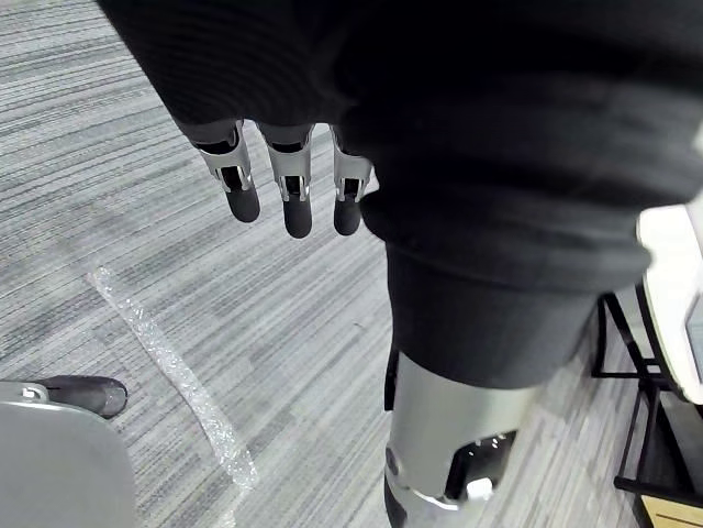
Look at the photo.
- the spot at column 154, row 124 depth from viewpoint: 62cm
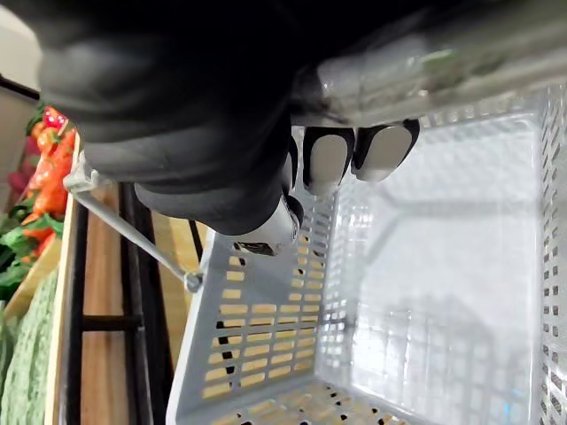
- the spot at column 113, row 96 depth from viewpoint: 5cm
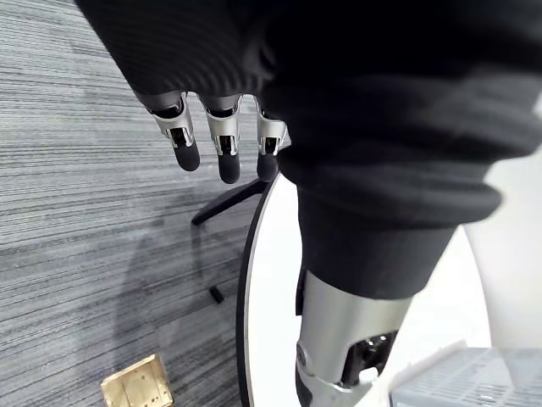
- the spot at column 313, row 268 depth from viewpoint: 8cm
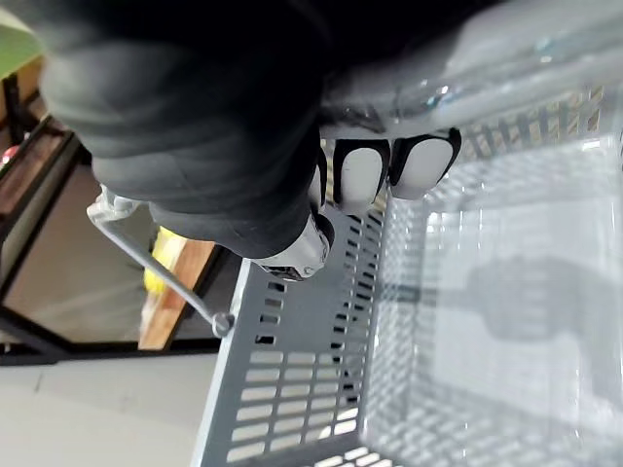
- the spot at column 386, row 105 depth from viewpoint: 6cm
